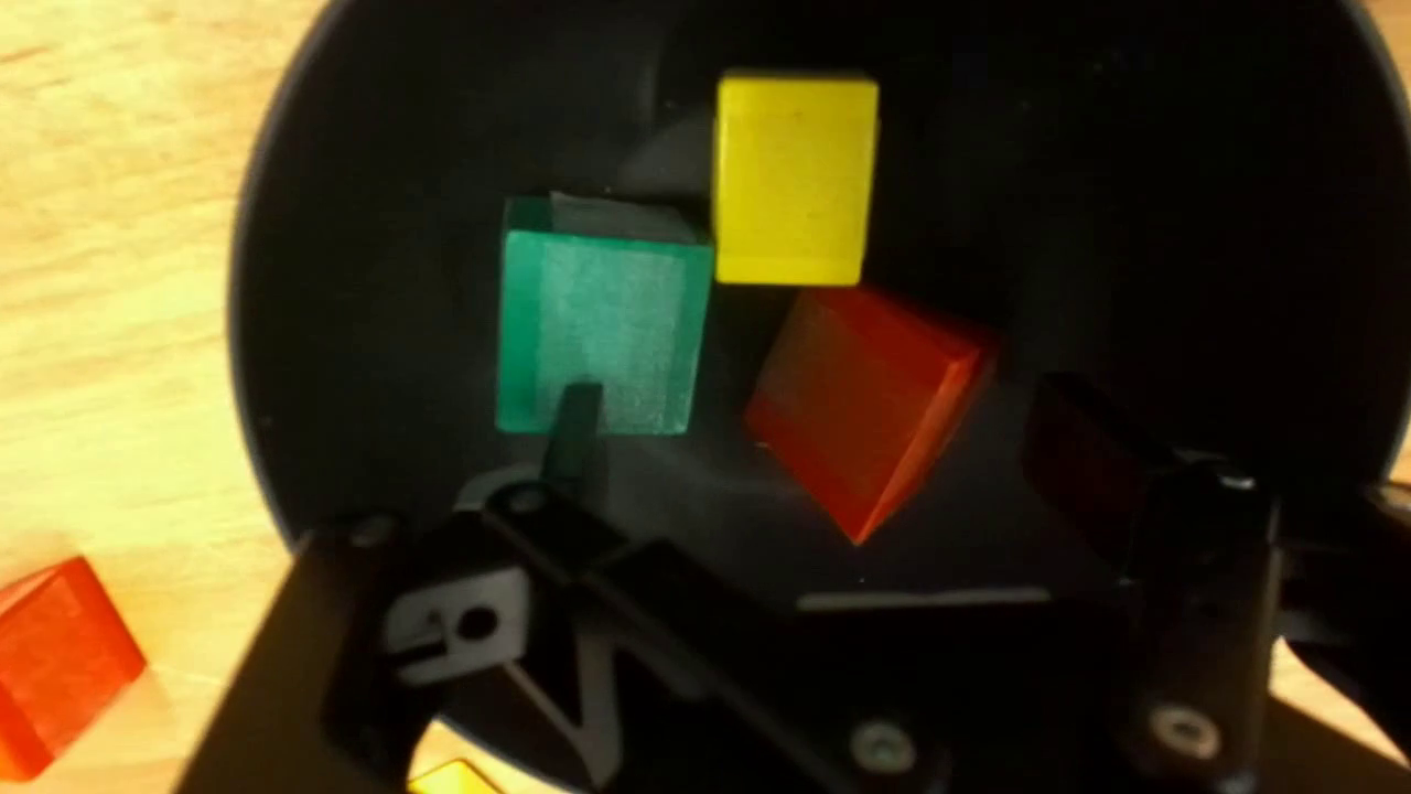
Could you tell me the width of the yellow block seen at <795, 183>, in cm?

2.8 centimeters.

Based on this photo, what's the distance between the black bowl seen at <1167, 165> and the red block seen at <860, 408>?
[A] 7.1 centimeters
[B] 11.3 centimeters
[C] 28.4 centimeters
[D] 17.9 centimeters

A

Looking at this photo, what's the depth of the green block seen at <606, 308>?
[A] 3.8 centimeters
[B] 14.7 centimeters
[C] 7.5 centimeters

B

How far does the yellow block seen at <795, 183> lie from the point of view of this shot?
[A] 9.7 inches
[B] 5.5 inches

B

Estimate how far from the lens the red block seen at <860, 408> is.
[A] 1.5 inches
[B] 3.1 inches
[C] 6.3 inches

C

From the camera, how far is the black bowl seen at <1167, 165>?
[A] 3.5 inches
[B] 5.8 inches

B

